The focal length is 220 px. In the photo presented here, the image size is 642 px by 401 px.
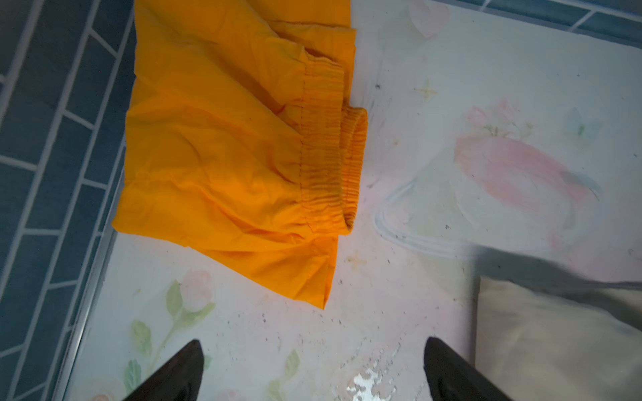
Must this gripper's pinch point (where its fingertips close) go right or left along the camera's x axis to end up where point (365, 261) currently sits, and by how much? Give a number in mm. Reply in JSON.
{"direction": "right", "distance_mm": 64}

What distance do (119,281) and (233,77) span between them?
25.7cm

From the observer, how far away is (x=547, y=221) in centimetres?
27.9

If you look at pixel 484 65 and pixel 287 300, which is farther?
pixel 484 65

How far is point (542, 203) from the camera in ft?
0.92

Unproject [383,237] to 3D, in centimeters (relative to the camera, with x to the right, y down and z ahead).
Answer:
(8.6, 2.3, 27.5)

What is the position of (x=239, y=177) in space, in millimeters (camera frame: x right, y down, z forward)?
(-76, -39, 233)

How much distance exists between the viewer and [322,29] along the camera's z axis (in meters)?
0.27

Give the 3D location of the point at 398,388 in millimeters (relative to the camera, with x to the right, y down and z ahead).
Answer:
(100, 186, 263)

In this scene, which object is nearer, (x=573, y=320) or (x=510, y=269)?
(x=573, y=320)

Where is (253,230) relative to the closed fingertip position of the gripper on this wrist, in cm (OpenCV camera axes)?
(-6.4, -3.8, 15.3)

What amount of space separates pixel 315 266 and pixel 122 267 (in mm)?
231

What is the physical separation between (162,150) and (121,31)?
188 mm

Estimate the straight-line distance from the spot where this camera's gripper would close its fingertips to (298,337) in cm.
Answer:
19.0

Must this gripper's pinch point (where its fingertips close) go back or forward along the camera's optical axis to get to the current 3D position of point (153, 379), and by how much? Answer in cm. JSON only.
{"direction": "back", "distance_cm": 2.1}

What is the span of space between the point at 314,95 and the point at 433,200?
0.606 feet

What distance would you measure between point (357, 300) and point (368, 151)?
171mm

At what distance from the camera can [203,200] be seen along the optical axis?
9.27 inches

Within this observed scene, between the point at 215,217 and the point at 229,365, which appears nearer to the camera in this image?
the point at 215,217

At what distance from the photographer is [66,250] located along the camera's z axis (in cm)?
27.5

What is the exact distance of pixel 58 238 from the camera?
265 millimetres

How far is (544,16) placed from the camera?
11.80 inches

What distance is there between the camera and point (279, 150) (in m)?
0.23

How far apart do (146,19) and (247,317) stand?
1.053ft

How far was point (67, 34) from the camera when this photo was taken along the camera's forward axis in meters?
0.23
